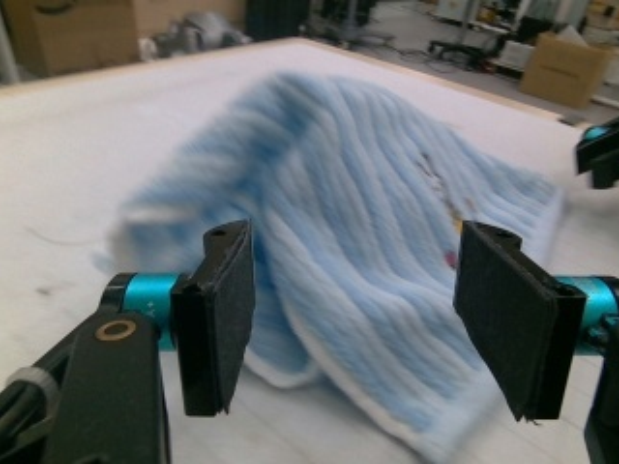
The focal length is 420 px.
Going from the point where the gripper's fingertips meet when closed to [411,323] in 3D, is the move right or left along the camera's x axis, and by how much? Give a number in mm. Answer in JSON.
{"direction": "right", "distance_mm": 31}

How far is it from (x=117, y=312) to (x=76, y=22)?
2376 millimetres

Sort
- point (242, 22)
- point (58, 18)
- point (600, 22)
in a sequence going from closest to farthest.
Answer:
point (58, 18), point (242, 22), point (600, 22)

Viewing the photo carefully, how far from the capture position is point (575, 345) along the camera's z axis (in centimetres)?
7.1

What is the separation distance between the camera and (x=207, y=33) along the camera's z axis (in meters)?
2.257

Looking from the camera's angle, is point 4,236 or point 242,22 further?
point 242,22

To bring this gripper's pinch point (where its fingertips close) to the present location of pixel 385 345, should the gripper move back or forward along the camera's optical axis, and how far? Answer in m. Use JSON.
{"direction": "forward", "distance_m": 0.059}

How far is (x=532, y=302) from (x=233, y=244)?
0.056 metres

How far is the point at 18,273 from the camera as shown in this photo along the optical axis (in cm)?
19.7

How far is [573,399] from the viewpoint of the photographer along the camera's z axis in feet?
0.568

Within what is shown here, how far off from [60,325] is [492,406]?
0.592ft

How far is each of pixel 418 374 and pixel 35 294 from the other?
0.171m

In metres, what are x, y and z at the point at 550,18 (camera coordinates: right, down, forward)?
(1.776, -1.576, 3.033)

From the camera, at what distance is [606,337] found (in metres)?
0.068

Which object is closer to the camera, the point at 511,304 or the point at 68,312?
the point at 511,304

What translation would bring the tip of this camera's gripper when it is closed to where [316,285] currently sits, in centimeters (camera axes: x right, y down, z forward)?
(-0.9, 1.5, 5.9)

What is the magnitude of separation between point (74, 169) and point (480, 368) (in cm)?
26.7

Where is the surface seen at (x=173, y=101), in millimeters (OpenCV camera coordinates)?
(-125, -120, 386)

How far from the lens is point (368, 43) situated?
11.021 ft

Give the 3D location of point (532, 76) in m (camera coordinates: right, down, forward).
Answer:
(1.499, -1.044, 2.769)

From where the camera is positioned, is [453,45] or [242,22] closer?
[242,22]

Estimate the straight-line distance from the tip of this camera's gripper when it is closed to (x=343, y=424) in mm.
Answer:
77

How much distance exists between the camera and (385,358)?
16.9 cm

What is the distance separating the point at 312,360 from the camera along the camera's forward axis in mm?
171

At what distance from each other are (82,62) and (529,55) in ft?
9.468

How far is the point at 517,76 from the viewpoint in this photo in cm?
312.8

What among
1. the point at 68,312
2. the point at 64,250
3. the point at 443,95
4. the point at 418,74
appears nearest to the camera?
the point at 68,312
